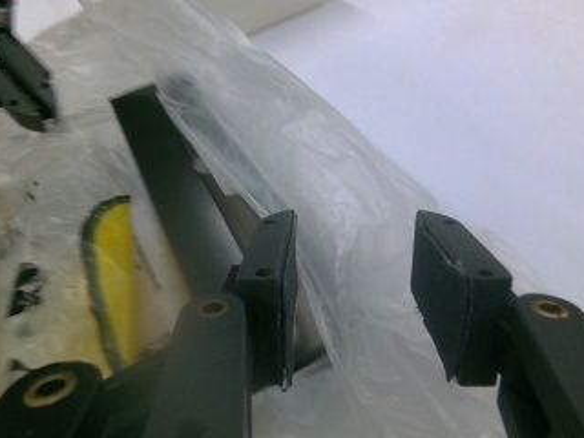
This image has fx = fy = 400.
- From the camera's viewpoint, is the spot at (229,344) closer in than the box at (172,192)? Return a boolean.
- true
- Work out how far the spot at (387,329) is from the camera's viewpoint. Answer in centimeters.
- approximately 18.8 centimeters
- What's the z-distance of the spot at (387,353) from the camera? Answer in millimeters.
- approximately 182 millimeters
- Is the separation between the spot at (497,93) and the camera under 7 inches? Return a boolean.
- false
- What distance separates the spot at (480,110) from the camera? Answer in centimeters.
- approximately 27.2 centimeters
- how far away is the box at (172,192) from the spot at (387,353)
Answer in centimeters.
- approximately 12.7 centimeters
